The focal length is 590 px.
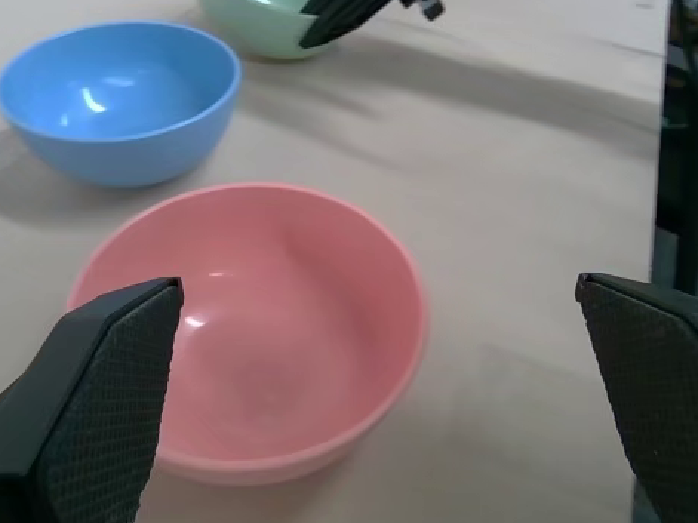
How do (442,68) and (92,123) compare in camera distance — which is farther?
(442,68)

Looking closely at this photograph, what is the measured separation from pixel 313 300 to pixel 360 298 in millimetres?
26

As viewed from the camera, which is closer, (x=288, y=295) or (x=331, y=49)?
(x=288, y=295)

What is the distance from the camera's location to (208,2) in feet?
1.374

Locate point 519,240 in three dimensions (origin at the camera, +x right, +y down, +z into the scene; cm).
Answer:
(9.5, -1.2, 32.8)

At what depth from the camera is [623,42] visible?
516mm

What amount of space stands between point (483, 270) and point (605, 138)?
0.566 feet

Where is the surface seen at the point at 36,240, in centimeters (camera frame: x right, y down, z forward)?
(-16.5, -1.1, 30.0)

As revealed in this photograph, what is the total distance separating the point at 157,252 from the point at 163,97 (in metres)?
0.169

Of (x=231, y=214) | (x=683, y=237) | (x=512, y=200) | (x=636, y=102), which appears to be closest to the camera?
(x=231, y=214)

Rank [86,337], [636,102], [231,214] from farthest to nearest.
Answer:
[636,102] → [231,214] → [86,337]

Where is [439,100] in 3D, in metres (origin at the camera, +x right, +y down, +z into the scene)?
(0.066, -0.118, 0.424)

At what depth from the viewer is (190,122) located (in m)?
0.297

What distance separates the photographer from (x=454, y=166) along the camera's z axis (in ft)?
1.219

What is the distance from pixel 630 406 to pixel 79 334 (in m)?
0.078

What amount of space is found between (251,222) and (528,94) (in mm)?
268

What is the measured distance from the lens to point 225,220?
0.894ft

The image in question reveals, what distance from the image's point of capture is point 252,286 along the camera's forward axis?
282 mm

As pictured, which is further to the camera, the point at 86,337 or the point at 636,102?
the point at 636,102

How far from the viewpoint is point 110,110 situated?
37.3 centimetres

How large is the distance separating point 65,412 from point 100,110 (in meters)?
0.354

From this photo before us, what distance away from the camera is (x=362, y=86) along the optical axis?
42.7cm

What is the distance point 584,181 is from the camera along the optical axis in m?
0.371
